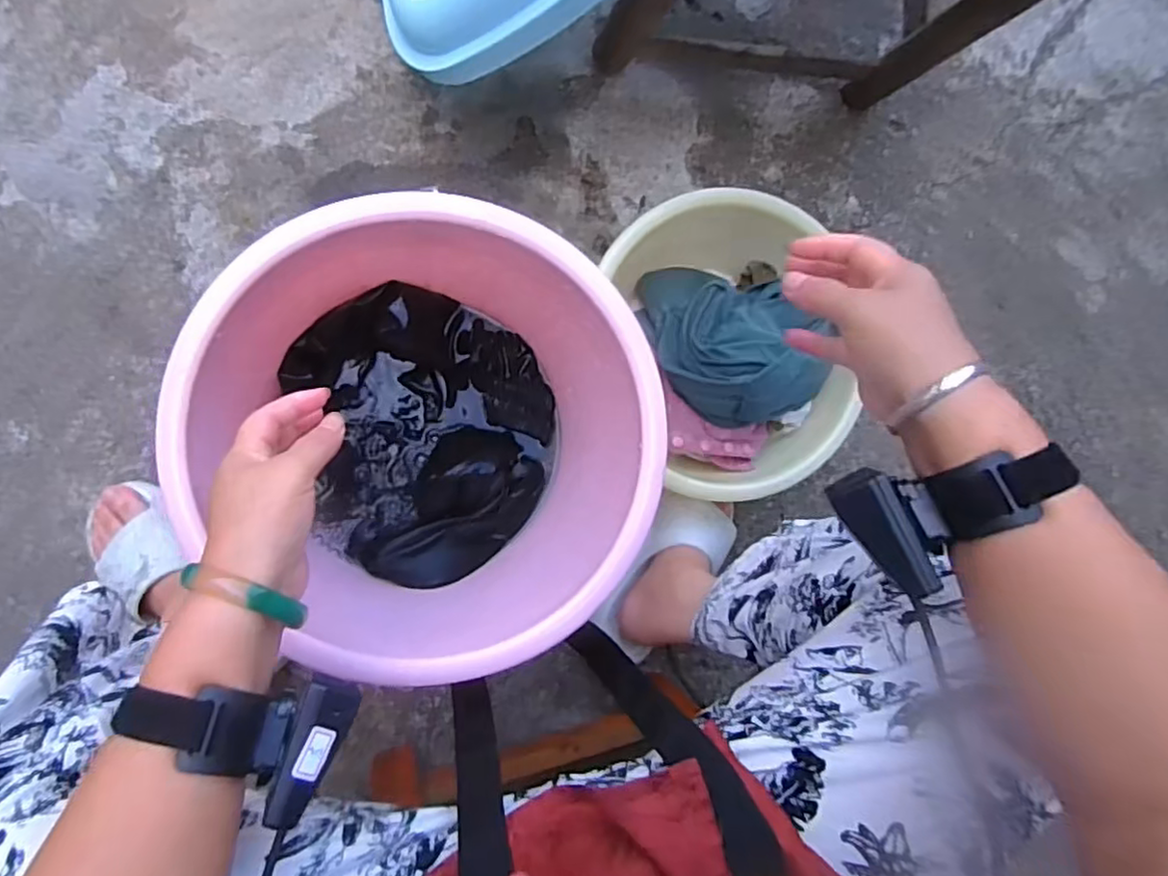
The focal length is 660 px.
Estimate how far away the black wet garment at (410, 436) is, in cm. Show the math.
Endpoints: (412, 285), (413, 589)
True size ~ 27.3 cm
Size in pixels = sqrt((413 - 412)**2 + (589 - 285)**2) = 304 px
Depth = focal length * true size / size in pixels = 660 * 27.3 / 304 = 59.3 cm
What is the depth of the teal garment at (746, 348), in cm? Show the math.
Endpoints: (643, 327), (828, 327)
True size ~ 19.7 cm
Size in pixels = 828 - 643 = 185 px
Depth = focal length * true size / size in pixels = 660 * 19.7 / 185 = 70.3 cm
